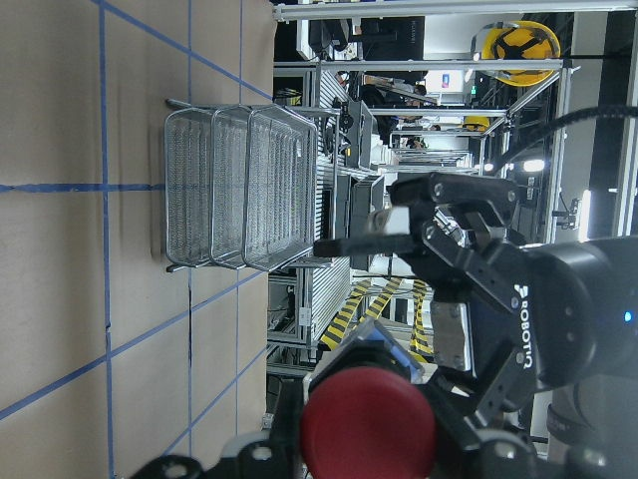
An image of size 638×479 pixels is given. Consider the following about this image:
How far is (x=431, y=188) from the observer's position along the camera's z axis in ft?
0.714

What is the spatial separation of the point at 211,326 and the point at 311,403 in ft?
2.995

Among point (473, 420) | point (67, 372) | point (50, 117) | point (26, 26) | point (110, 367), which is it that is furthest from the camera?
point (110, 367)

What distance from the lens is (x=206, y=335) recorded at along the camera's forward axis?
98.3 cm

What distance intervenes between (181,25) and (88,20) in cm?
23.1

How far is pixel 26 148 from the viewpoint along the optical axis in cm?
49.0

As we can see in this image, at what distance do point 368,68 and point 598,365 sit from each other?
177.3 cm

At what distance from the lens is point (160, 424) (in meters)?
0.831

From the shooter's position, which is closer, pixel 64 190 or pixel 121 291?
pixel 64 190

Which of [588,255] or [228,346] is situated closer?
[588,255]

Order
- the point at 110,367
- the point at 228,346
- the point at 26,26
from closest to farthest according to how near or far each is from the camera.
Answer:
the point at 26,26
the point at 110,367
the point at 228,346

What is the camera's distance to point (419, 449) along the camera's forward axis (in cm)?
13.2

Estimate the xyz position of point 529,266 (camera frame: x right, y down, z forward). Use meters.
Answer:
(0.104, 0.015, 0.240)

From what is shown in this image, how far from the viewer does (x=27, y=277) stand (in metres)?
0.510

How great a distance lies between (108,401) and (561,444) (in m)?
0.596

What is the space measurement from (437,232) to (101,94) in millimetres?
541

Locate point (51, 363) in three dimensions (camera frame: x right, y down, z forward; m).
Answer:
(-0.331, 0.151, 0.558)

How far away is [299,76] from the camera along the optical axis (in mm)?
1846

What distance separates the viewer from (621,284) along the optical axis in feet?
0.795

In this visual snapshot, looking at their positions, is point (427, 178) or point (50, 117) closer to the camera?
point (427, 178)

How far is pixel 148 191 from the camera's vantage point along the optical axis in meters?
0.722

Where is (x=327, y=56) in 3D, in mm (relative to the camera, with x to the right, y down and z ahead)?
(1, -763, 1958)

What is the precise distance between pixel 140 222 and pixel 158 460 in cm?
65.2
